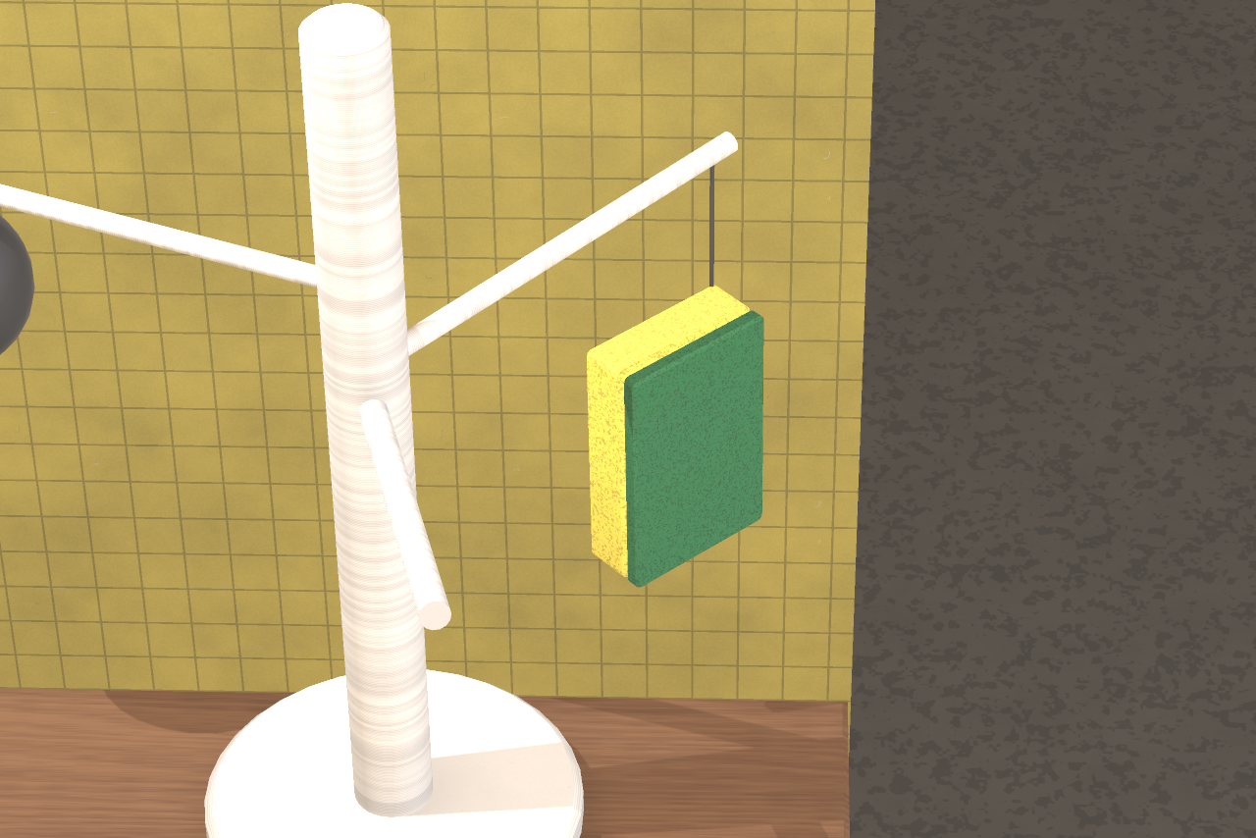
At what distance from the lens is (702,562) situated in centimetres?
164.9

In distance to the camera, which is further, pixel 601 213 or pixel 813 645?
pixel 813 645

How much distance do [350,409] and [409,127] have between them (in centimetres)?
35.3

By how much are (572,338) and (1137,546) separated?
1204mm

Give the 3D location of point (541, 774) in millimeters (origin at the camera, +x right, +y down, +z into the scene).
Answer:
(-29, 120, 1302)

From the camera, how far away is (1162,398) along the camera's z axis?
2.844 metres

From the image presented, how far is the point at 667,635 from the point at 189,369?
0.796ft

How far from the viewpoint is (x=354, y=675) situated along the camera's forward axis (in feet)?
4.109

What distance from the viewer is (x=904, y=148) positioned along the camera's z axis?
3102 mm

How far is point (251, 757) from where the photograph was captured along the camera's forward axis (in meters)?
1.310

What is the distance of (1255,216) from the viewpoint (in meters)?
3.024

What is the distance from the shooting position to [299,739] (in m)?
1.317

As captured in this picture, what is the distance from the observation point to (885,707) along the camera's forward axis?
8.480ft

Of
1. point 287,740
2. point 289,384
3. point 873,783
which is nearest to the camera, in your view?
point 287,740

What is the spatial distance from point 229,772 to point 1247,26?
2091 mm

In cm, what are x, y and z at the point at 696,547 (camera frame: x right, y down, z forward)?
(2.3, 4.3, 130.7)

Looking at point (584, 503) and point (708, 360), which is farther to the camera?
point (584, 503)
